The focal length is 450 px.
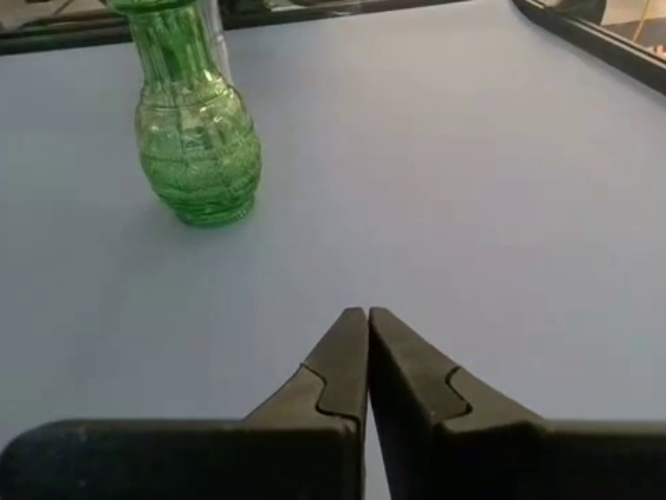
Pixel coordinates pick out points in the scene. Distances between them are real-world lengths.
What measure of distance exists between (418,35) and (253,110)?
265 mm

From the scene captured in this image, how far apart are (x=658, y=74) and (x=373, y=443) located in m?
0.425

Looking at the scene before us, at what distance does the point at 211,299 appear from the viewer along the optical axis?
248mm

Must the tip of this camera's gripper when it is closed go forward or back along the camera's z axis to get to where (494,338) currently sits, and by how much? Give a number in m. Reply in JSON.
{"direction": "forward", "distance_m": 0.109}

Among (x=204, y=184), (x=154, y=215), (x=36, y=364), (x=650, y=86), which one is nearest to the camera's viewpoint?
(x=36, y=364)

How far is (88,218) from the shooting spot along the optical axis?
12.32 inches

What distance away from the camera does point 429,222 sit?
287 mm

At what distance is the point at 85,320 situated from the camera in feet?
0.792

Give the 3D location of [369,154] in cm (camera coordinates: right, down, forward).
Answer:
(2.9, -7.5, 35.4)

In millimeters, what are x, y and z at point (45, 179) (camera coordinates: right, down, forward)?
(-234, -57, 357)

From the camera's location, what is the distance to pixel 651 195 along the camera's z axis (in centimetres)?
29.6

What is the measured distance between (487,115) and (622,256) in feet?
0.605

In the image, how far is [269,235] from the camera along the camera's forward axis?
28.7 centimetres

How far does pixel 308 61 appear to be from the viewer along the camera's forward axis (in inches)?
20.33

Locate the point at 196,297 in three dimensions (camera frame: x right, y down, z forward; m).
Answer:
(-0.077, 0.027, 0.249)

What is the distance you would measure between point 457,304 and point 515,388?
0.052 meters

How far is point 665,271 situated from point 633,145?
142mm

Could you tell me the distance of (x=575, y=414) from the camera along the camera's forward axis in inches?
7.34

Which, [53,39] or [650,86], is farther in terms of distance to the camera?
[53,39]

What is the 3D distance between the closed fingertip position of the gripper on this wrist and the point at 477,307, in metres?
0.141

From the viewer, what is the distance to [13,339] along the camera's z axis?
23.3 centimetres

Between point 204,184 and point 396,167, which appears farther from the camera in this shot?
point 396,167

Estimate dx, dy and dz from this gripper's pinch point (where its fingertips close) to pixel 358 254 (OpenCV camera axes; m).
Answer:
(0.006, -0.016, 0.159)

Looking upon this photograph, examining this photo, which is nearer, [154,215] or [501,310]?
[501,310]

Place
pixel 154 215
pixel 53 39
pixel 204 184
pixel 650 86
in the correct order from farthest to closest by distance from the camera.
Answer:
pixel 53 39 > pixel 650 86 > pixel 154 215 > pixel 204 184

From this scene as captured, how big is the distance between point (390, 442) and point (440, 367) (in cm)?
1.9

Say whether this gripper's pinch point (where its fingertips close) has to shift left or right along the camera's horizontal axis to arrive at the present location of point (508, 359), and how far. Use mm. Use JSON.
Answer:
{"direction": "right", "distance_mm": 73}
